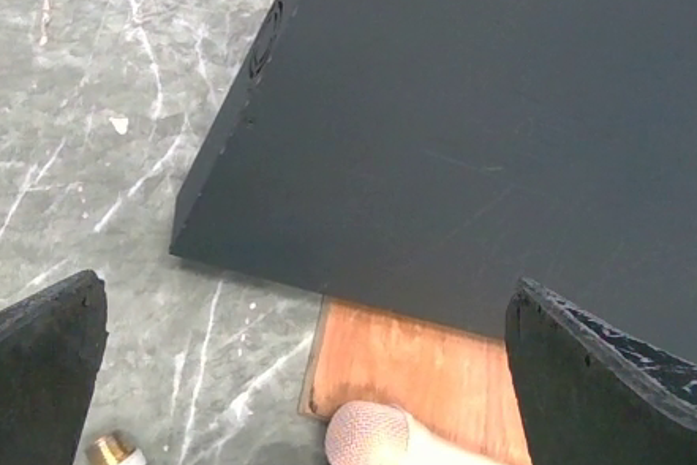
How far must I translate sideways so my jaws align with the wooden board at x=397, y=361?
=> right: 0.046 m
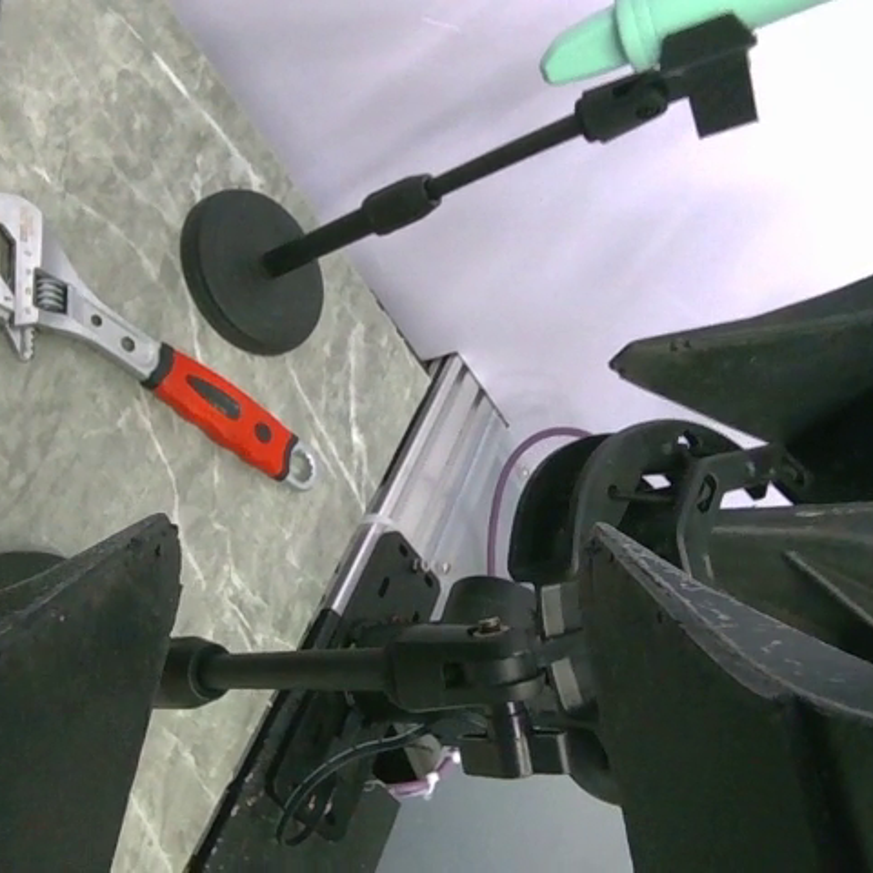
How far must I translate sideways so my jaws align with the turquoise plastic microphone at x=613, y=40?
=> right: 0.084 m
